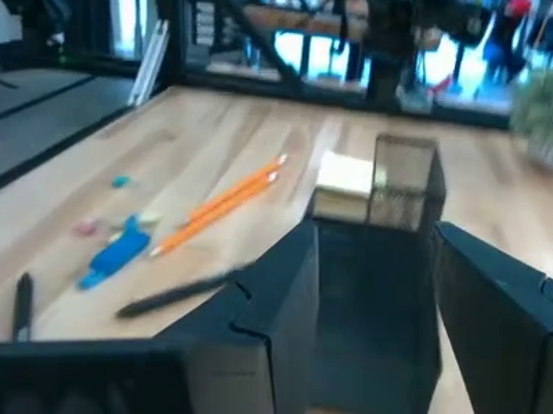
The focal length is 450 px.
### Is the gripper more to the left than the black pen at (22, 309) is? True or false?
False

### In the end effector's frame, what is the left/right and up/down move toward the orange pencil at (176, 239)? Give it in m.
0.154 m left / 0.139 m down

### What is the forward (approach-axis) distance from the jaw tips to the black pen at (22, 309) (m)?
0.144 m

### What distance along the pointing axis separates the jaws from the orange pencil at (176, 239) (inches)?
9.6 in

